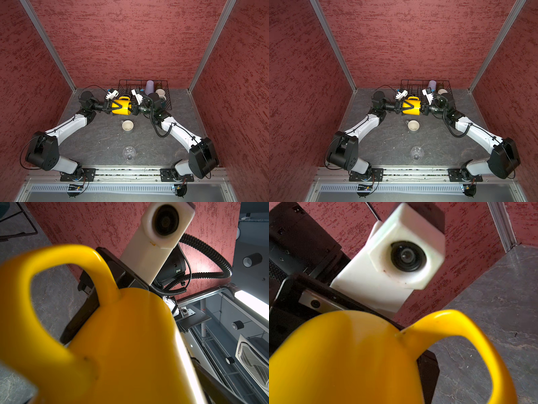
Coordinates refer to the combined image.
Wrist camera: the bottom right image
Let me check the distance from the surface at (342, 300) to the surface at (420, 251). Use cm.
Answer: Close to 7.1cm.
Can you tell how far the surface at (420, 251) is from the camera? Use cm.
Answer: About 10.8cm from the camera.
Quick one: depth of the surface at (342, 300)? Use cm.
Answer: 14.9cm or so.
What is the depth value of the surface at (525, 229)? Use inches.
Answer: Maybe 25.8in.
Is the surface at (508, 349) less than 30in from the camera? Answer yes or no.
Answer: yes
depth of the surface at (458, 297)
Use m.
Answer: Approximately 0.680m.
